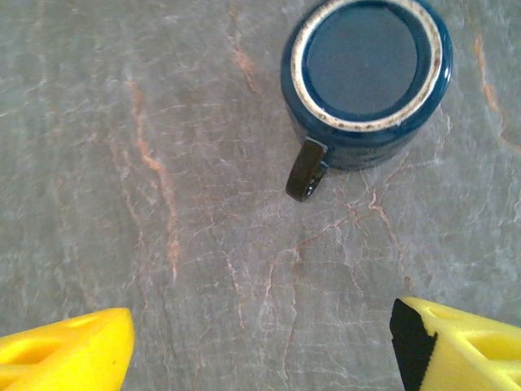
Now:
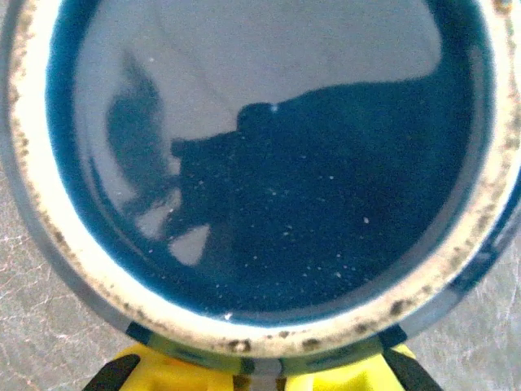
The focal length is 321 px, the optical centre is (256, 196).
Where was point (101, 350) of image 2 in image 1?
[239, 173]
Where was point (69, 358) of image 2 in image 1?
[222, 172]
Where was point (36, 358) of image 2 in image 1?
[206, 167]
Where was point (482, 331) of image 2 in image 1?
[457, 224]
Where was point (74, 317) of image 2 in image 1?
[232, 152]
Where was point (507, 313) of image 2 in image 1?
[476, 217]
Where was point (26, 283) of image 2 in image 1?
[215, 128]
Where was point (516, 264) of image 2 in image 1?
[490, 190]
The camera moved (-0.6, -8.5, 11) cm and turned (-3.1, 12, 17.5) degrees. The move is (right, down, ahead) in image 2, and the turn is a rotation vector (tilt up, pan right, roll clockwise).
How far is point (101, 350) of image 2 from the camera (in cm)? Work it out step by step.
Same point in image 1: (239, 173)
Lens distortion: small
Corrected for the turn = (239, 173) rotated by (3.1, -12, -17.5) degrees = (161, 171)
Parallax in y = 171 − 350 = -179 px
Pixels from centre = 171 − 196 = -25 px
Depth = (focal length × move down − pixels from centre × move ahead) / parallax = (321 × (-8.5) − (-25) × 11) / (-179) = (-2728.5 − (-275)) / (-179) = -2453.5 / (-179) = 13.7 cm
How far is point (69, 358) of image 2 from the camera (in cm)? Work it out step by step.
Same point in image 1: (222, 172)
Lens distortion: small
Corrected for the turn = (222, 172) rotated by (3.1, -12, -17.5) degrees = (143, 176)
Parallax in y = 176 − 358 = -182 px
Pixels from centre = 176 − 196 = -20 px
Depth = (focal length × move down − pixels from centre × move ahead) / parallax = (321 × (-8.5) − (-20) × 11) / (-182) = (-2728.5 − (-220)) / (-182) = -2508.5 / (-182) = 13.8 cm
